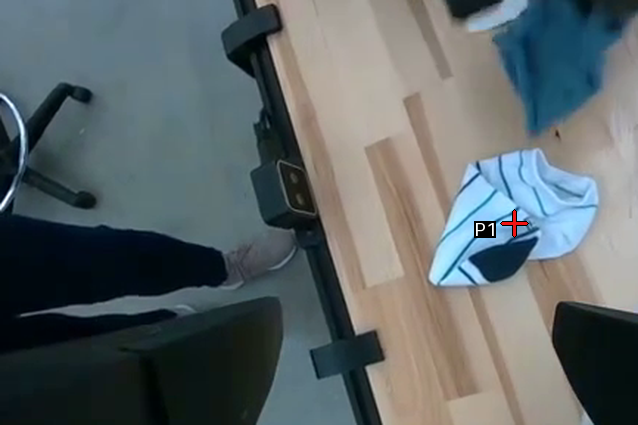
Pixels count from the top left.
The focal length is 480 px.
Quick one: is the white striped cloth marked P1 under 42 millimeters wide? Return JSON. {"estimate": false}
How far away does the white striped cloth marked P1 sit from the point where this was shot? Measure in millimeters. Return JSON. {"estimate_mm": 342}
